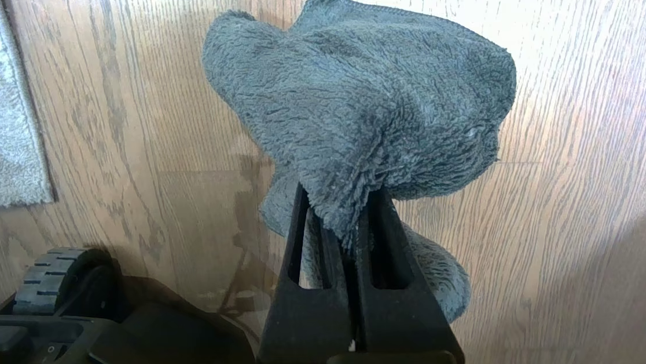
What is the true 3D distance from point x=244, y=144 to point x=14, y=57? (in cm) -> About 29.4cm
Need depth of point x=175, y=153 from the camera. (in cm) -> About 48.2cm
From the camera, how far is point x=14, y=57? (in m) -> About 0.437m
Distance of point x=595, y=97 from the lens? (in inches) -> About 16.9in
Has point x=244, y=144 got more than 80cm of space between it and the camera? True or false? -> False
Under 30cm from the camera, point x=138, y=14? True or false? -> False
